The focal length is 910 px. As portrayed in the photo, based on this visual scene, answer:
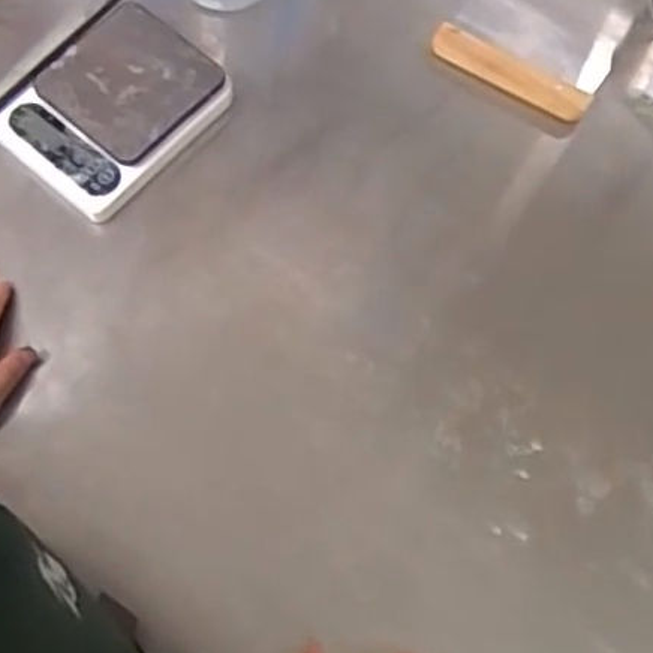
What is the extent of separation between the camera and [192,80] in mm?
777

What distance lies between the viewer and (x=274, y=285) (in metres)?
0.744

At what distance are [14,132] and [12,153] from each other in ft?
0.058

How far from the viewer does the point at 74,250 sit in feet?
2.483

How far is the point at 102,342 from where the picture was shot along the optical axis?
72.7 cm

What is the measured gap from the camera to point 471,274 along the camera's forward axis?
75.6cm

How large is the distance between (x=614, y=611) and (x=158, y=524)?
34.1 centimetres

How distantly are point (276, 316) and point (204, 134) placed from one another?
0.598 ft

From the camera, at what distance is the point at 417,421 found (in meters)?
0.707

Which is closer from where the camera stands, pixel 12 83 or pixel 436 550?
pixel 436 550

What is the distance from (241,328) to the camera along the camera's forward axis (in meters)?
0.732

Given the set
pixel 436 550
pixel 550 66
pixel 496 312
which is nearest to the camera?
pixel 436 550

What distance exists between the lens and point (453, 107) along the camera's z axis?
2.669 ft

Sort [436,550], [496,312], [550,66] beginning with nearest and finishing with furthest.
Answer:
[436,550] → [496,312] → [550,66]

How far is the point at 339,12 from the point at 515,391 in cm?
39.1

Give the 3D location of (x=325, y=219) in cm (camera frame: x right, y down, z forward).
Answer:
(-0.1, -9.0, 76.7)

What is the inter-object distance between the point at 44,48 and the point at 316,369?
1.252ft

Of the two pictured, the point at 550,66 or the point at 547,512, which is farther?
the point at 550,66

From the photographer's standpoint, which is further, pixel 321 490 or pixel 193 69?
pixel 193 69

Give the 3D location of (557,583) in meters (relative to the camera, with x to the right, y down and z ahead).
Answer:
(0.169, 0.189, 0.670)

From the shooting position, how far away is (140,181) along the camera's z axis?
0.769 metres

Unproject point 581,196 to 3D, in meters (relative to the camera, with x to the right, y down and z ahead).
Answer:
(0.219, -0.111, 0.795)

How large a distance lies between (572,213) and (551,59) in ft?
0.494
